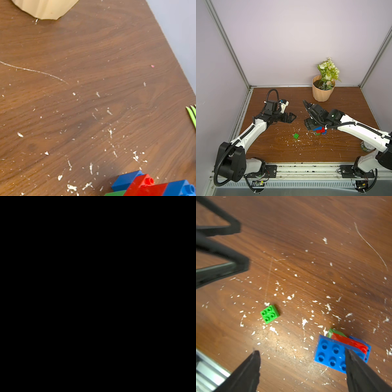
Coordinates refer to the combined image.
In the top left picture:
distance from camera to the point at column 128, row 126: 43.8 cm
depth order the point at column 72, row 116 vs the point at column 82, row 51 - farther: the point at column 82, row 51
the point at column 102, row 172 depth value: 33.7 cm
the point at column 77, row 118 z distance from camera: 34.7 cm
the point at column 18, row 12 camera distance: 35.1 cm
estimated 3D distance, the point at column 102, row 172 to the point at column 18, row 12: 27.9 cm
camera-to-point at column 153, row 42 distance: 68.2 cm
